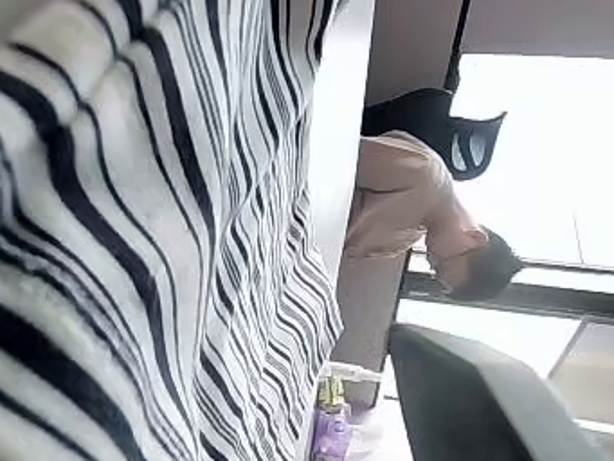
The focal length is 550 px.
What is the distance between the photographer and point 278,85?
167mm

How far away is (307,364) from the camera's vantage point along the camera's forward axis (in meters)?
0.256

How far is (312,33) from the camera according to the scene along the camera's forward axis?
171mm

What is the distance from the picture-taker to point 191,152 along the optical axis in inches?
3.36

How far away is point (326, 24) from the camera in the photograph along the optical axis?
17.5 cm

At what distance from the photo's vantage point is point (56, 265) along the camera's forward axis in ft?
0.201

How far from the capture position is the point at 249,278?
0.513 feet
